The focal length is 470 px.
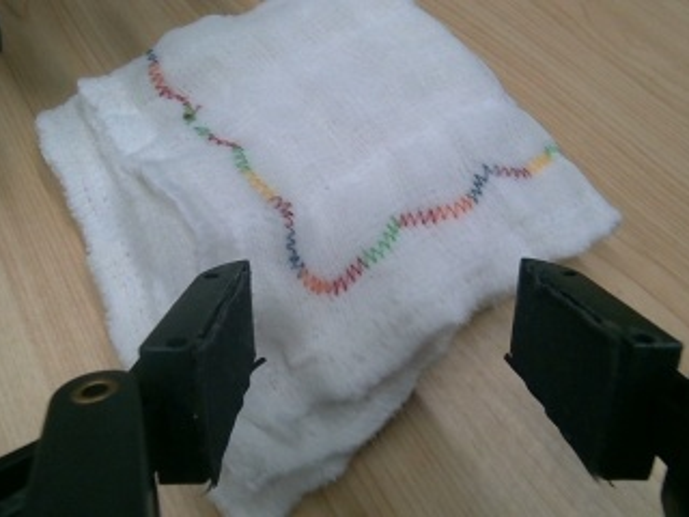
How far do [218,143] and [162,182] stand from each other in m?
0.021

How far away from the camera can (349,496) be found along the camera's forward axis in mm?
116

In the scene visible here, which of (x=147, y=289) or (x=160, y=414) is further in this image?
(x=147, y=289)

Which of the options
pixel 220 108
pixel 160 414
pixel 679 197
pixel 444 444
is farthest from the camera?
pixel 679 197

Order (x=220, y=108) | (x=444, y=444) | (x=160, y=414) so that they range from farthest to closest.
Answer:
(x=220, y=108) → (x=444, y=444) → (x=160, y=414)

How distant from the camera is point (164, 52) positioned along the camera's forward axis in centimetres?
15.4

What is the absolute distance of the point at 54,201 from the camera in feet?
0.497

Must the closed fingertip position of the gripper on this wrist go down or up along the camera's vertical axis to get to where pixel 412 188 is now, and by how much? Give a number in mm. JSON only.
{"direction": "up", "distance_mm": 27}

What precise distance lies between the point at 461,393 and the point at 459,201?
0.055m

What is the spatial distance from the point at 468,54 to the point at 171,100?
0.099 metres

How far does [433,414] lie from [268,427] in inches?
1.78

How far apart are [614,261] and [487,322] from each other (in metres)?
0.053

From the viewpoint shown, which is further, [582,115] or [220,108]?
[582,115]

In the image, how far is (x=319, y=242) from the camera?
12.7cm

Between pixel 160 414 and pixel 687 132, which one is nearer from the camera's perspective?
pixel 160 414

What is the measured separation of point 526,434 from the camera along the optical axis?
12.8 cm

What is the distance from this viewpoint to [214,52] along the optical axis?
15.4 centimetres

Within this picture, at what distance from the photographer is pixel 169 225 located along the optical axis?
0.127m

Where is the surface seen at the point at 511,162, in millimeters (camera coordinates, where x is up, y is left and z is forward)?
(30, -53, 148)

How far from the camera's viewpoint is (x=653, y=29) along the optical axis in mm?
226

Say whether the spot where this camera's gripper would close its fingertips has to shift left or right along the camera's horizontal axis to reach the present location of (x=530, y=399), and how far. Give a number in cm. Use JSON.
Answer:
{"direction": "right", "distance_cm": 4.4}

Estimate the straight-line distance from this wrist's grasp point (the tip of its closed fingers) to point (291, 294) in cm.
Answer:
2.4

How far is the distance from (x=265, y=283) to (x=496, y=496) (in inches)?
3.17

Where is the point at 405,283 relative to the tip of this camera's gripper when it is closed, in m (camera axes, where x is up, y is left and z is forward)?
(0.000, -0.008, 0.015)

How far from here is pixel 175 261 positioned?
0.121 m

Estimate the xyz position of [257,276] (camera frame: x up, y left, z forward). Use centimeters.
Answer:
(-0.5, 2.2, 11.7)

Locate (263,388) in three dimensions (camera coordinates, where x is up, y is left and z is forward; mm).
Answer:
(-33, 20, 117)
